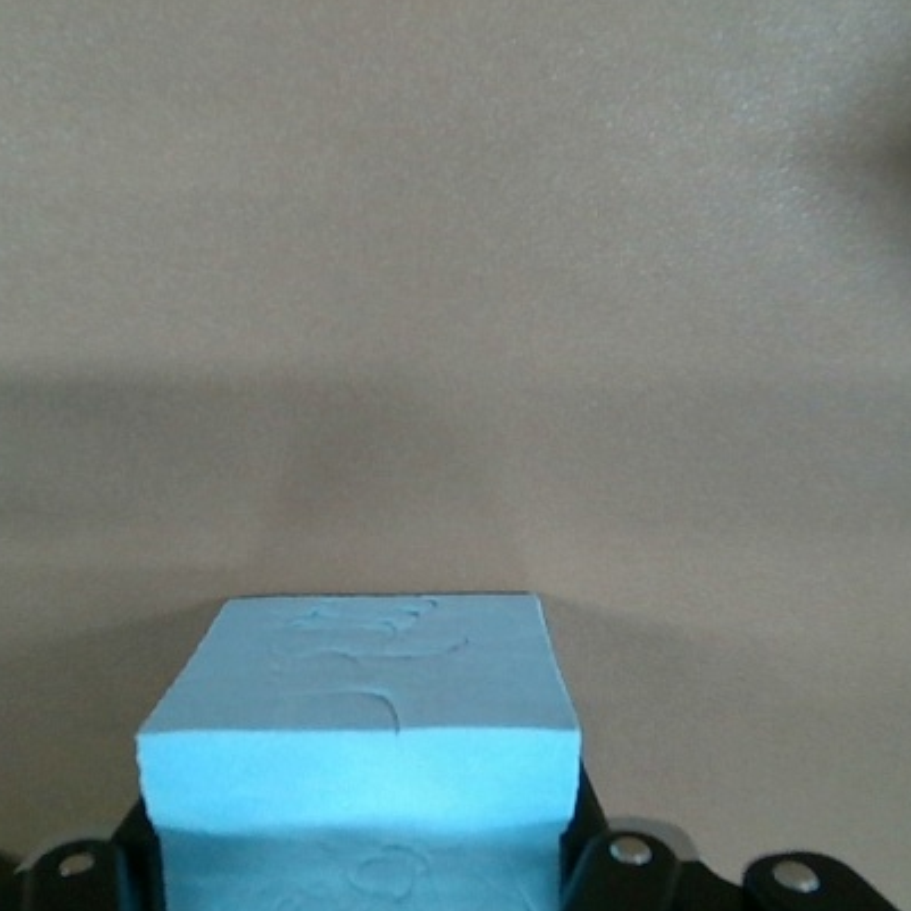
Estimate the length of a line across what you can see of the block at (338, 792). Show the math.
Real span ≈ 5.8 cm
Edges: (144, 792), (575, 792)
Span in the image = 575 - 144 = 431 px
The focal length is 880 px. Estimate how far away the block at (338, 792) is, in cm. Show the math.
Distance = focal length * real span / span in the image = 880 * 5.8 / 431 = 11.8 cm
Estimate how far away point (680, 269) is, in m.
0.164
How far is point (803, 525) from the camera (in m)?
0.173
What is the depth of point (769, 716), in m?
0.181
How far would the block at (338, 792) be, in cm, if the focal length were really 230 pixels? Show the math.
Distance = focal length * real span / span in the image = 230 * 5.8 / 431 = 3.1 cm
